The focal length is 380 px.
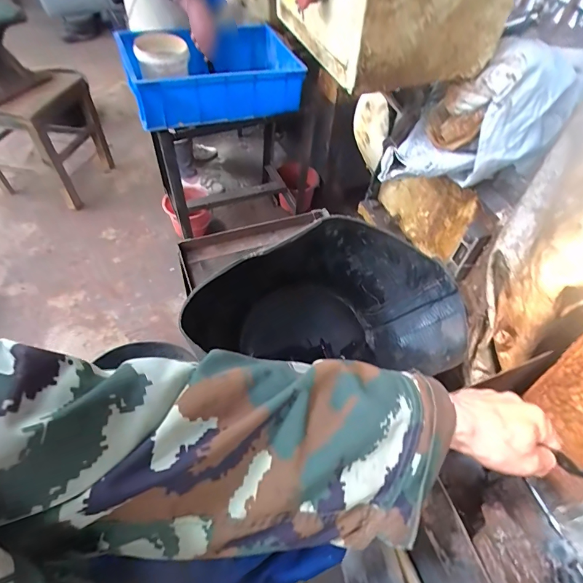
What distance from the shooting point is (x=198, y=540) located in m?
0.260

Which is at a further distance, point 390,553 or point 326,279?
point 326,279

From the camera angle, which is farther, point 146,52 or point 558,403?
point 146,52

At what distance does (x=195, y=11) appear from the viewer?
1212 millimetres

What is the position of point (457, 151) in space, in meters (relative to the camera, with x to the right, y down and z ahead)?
(0.240, -0.202, 0.551)

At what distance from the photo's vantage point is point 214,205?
1.720m

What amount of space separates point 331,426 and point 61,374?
17.5cm

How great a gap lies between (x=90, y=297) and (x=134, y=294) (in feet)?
0.603

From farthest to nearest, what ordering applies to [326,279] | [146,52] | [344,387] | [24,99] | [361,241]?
[24,99]
[146,52]
[326,279]
[361,241]
[344,387]

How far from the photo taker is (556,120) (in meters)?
0.529

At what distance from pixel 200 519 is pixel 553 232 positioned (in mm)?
444

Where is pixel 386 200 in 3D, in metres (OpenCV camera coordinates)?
(0.210, -0.200, 0.844)

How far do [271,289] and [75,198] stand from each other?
166.1 centimetres

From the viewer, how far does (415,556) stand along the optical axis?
1.365ft

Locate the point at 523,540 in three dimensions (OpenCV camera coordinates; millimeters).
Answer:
(219, 236, 361)

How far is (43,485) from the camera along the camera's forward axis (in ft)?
0.606

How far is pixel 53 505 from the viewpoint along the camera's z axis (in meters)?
0.191

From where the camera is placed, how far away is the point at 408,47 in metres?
0.438

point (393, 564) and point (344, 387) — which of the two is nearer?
point (344, 387)

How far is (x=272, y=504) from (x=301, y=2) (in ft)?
1.741

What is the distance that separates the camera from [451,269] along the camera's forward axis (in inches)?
26.36

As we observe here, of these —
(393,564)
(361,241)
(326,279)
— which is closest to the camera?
(393,564)

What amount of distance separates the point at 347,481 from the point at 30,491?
7.79 inches
